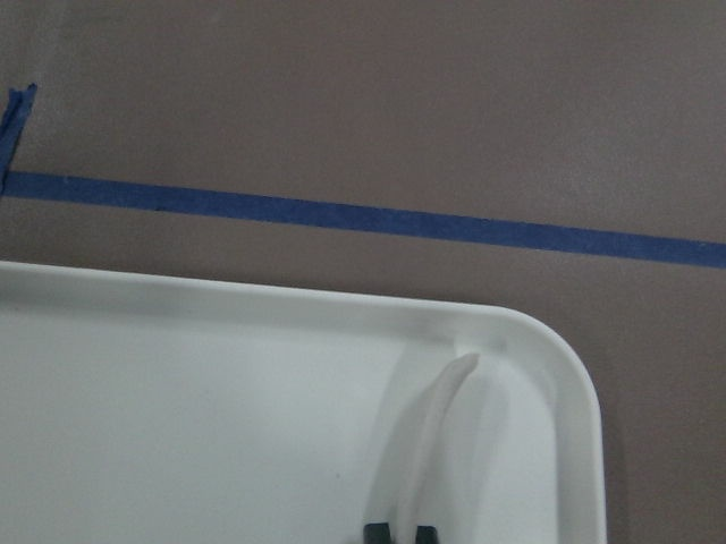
Would pixel 680,278 be more than 0.4 m from the camera in this shot?
Options: No | Yes
No
Of the two, pixel 431,510 and pixel 433,92, which one is farther back?
Options: pixel 431,510 | pixel 433,92
pixel 433,92
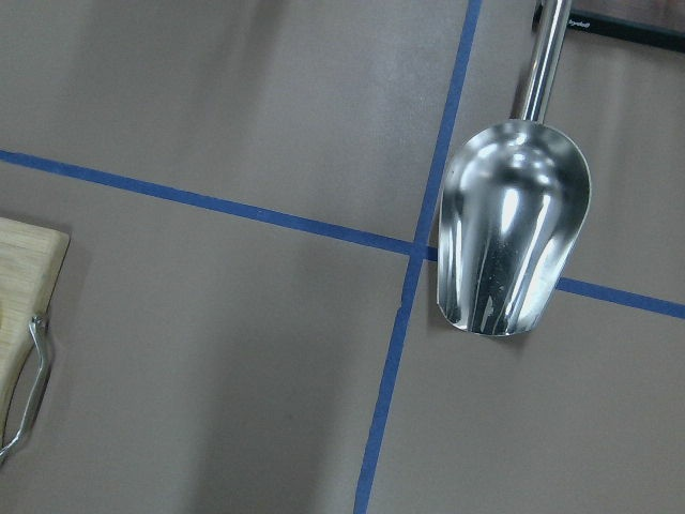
Would pixel 166,138 be more than 0.49 m from the camera in this shot?
Options: No | Yes
No
